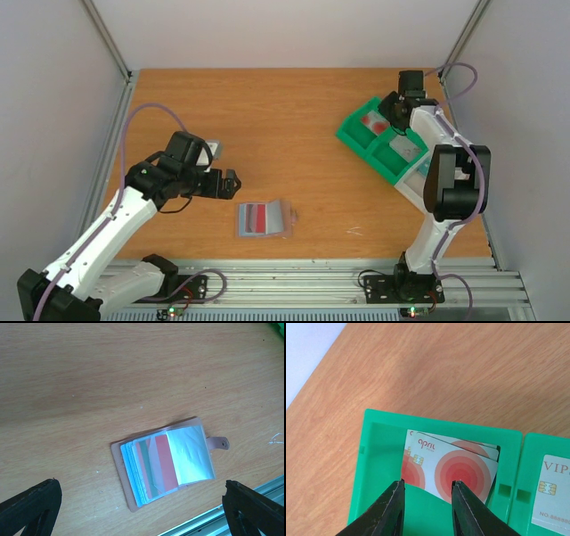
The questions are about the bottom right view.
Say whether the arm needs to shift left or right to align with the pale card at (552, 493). Right.
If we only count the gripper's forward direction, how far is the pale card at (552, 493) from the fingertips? 3.0cm.
